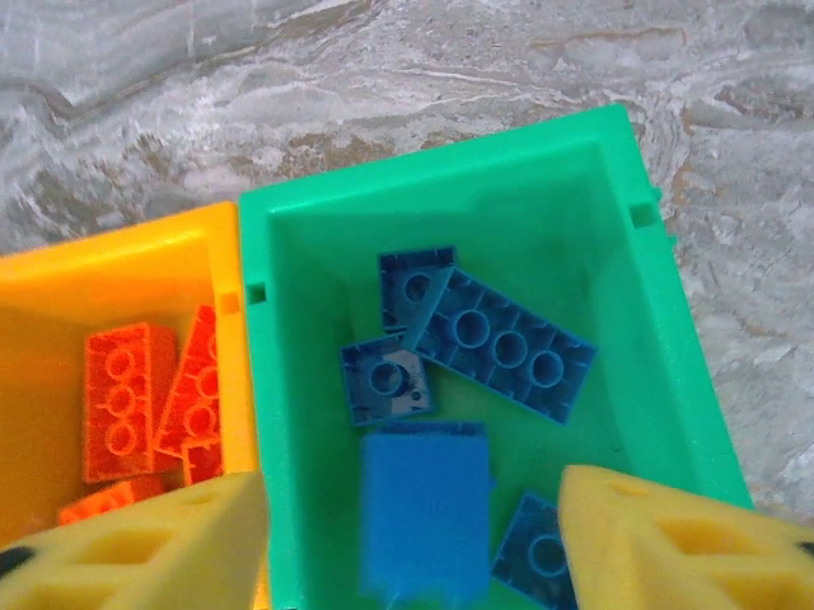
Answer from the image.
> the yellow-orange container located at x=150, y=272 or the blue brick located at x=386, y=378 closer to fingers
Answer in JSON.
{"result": "blue brick"}
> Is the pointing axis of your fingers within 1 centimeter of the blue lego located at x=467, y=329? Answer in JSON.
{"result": false}
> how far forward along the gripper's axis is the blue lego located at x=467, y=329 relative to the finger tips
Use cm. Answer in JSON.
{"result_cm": 8.5}
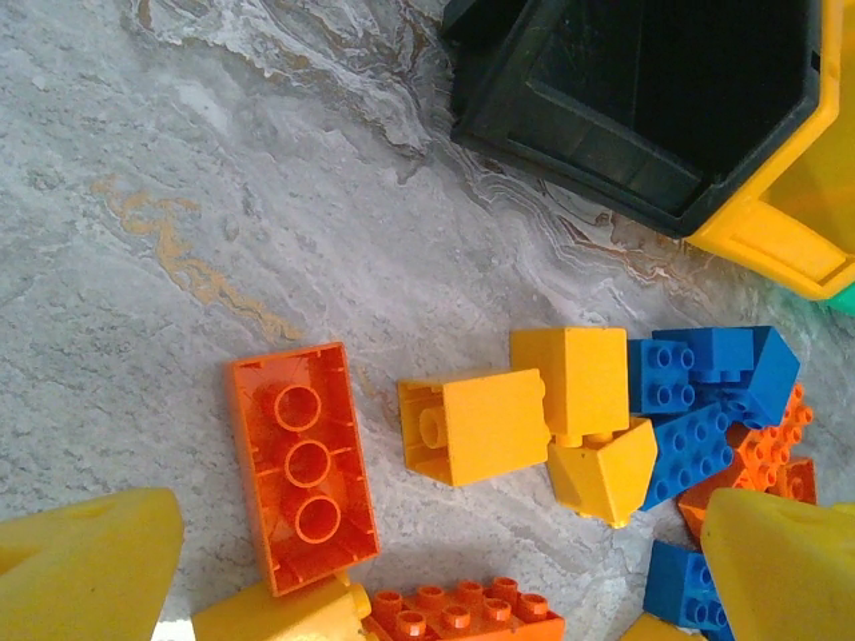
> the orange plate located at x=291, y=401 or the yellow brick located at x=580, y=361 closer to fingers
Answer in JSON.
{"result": "orange plate"}
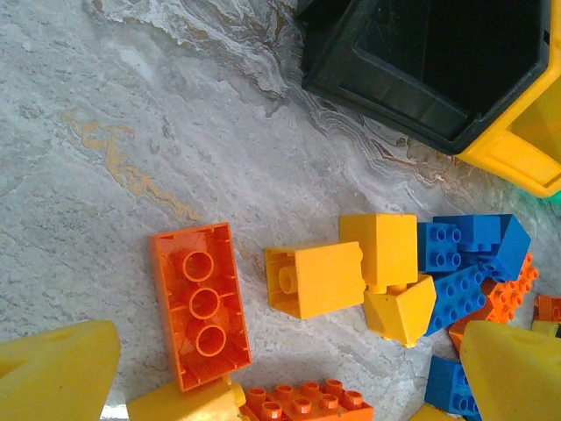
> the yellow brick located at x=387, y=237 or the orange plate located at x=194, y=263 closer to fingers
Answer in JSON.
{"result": "orange plate"}
